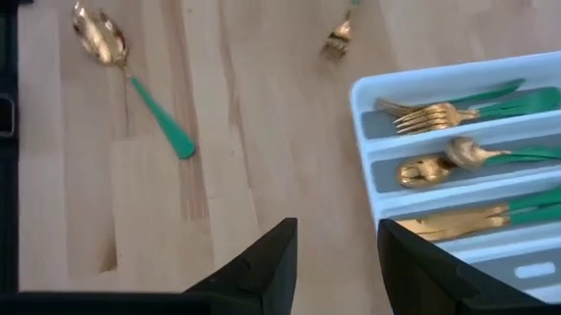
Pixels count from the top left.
Prompt: Once the photo is flipped left to right, which side of the frame holds the smooth green handle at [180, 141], left or right?
Response: right

Prompt: Cropping away the half of the image without the smooth green handle, which half would be kept, right or left?
Response: left

